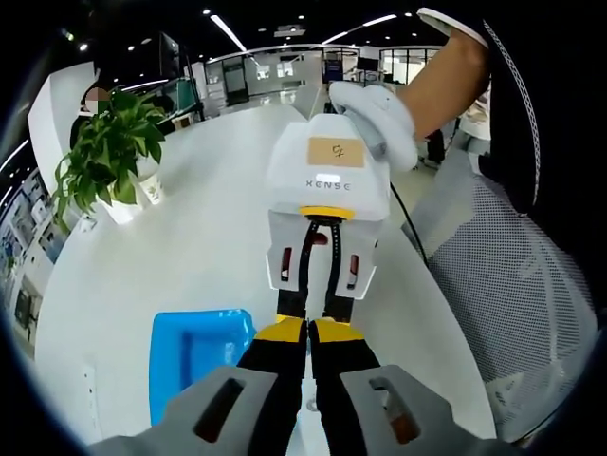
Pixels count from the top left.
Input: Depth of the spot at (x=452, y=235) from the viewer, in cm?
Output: Its depth is about 24.8 centimeters.
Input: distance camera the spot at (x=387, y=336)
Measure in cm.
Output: Maybe 19.0 centimeters.
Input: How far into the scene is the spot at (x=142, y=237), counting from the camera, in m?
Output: I'd estimate 0.336 meters.
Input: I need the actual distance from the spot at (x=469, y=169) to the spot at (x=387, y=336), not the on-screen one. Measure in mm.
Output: About 244 millimeters apart.
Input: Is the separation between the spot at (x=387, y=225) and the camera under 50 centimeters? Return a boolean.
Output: true
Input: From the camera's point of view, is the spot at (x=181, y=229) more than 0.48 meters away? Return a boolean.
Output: false
